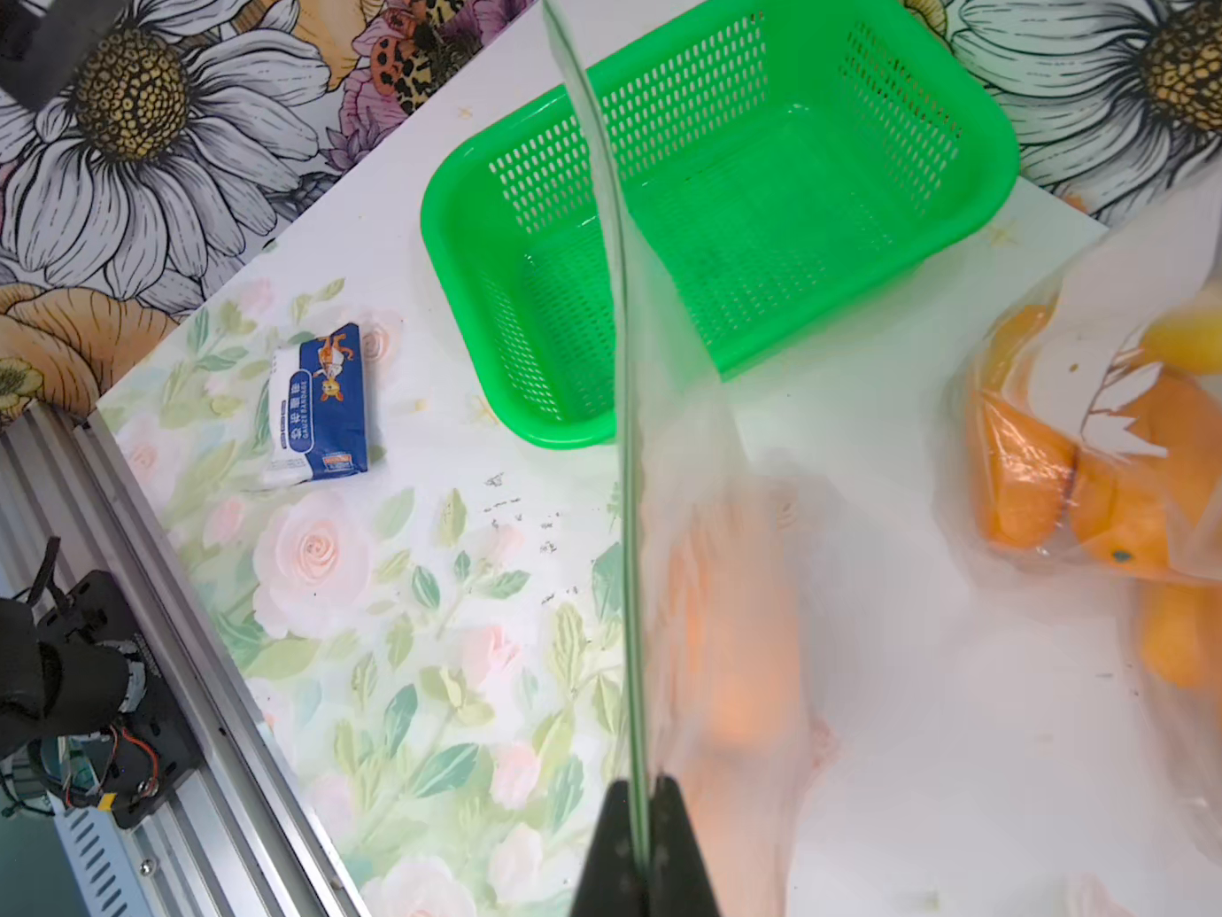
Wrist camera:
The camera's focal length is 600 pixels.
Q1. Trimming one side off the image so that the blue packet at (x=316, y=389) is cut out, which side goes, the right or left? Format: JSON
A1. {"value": "left"}

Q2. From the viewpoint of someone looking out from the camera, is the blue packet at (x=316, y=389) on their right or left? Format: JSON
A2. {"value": "left"}

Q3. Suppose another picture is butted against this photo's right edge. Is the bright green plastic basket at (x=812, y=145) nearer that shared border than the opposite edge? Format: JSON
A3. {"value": "yes"}

